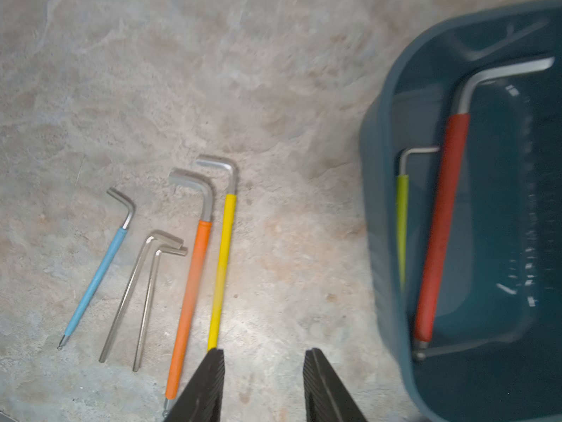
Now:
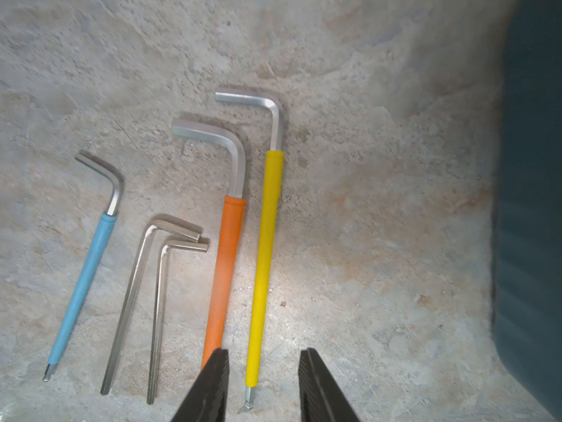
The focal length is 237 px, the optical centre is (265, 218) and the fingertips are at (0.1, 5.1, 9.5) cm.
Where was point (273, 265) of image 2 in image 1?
[229, 268]
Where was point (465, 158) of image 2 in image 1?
[348, 204]
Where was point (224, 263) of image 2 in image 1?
[196, 265]
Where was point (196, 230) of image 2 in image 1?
[179, 241]
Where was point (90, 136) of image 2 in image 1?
[117, 179]
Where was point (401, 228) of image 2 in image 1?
[312, 246]
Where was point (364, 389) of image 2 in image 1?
[294, 365]
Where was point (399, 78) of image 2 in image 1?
[305, 157]
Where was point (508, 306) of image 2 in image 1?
[381, 304]
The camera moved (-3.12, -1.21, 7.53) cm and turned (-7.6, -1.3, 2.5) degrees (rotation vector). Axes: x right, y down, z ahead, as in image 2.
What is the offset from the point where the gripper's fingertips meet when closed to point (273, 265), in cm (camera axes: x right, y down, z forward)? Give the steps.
Same point in image 1: (229, 268)
Lens distortion: small
Corrected for the turn = (229, 268) rotated by (7.6, 1.3, -2.5) degrees = (237, 237)
Parallax in x = 237 - 273 = -36 px
Pixels from centre = 237 - 265 = -28 px
Depth = (focal length * move right - pixels from centre * move ahead) / parallax = (237 * (-3.12) - (-28) * 7.53) / (-36) = (-739.44 - (-210.84)) / (-36) = -528.6 / (-36) = 14.7 cm
Right of the camera: about 0.5 cm
Down from the camera: about 2.7 cm
Offset = (right, down, depth) - fingertips = (0.5, 2.7, 14.7) - (0.1, 5.1, 9.5) = (0.4, -2.4, 5.2) cm
If I closed now, would that point be between the fingertips? no
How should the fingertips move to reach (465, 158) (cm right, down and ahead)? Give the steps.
Same point in image 1: (348, 204)
Lens distortion: small
Corrected for the turn = (348, 204) rotated by (7.6, 1.3, -2.5) degrees = (354, 168)
Parallax in x = 354 - 465 = -111 px
Pixels from centre = 354 - 265 = 89 px
Depth = (focal length * move right - pixels from centre * move ahead) / parallax = (237 * (-3.12) - 89 * 7.53) / (-111) = (-739.44 - 670.17) / (-111) = -1409.61 / (-111) = 12.7 cm
Right of the camera: about 10.7 cm
Down from the camera: about -3.0 cm
Offset = (right, down, depth) - fingertips = (10.7, -3.0, 12.7) - (0.1, 5.1, 9.5) = (10.6, -8.1, 3.2) cm
If I closed now, would that point be between the fingertips? no
